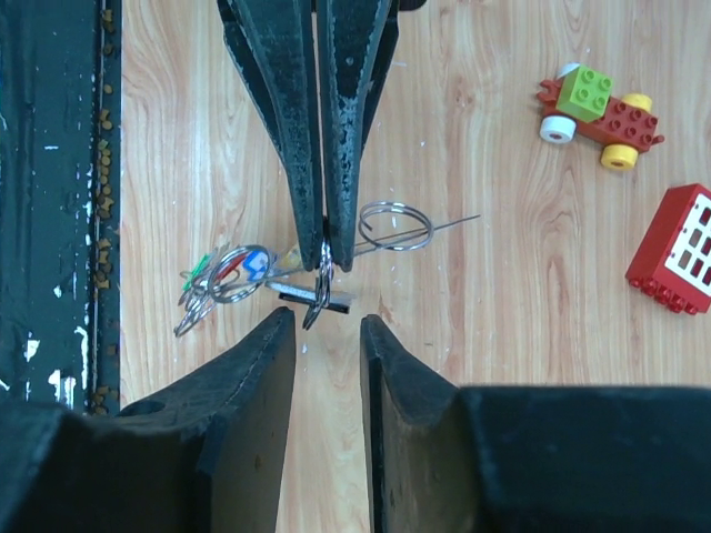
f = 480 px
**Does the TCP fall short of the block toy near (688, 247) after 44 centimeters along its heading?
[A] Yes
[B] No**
[B]

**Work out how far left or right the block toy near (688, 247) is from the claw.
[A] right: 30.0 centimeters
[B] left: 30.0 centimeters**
[A]

